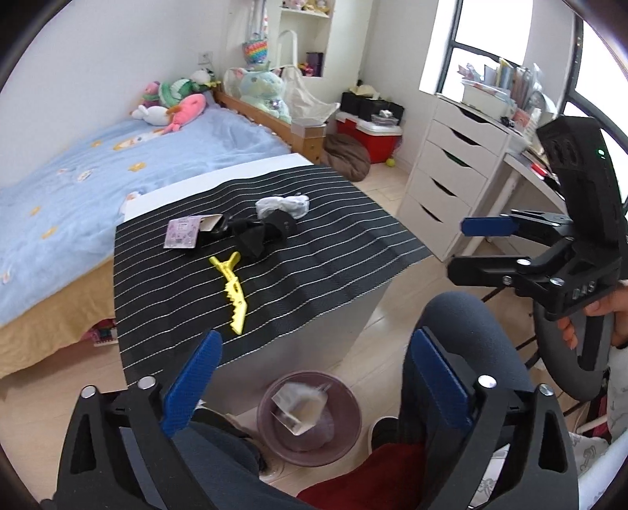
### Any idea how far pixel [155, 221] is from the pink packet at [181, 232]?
~10 cm.

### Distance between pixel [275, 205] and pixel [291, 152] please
~34 cm.

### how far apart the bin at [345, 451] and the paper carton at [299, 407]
~21 cm.

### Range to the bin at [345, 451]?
~37 cm.

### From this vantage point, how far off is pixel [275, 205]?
~32 cm.

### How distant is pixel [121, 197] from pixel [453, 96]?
~202 cm.

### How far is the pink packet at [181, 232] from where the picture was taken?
~28 cm.

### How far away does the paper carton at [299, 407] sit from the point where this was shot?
~55 cm.

